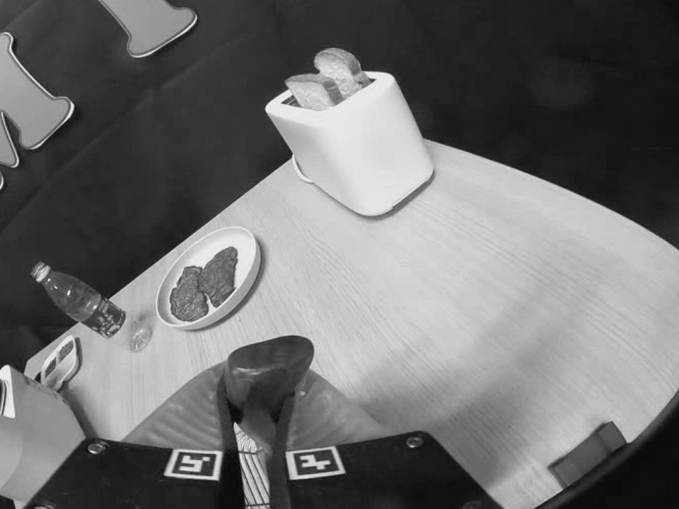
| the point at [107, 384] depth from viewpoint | 40 cm. |
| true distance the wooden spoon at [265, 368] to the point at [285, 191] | 50 cm. |
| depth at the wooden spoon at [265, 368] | 10 cm. |
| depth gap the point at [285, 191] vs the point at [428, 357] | 31 cm. |
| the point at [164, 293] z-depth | 48 cm. |
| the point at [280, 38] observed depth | 54 cm. |
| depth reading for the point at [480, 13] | 46 cm. |
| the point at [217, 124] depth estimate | 58 cm. |
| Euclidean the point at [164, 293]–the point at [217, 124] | 39 cm. |
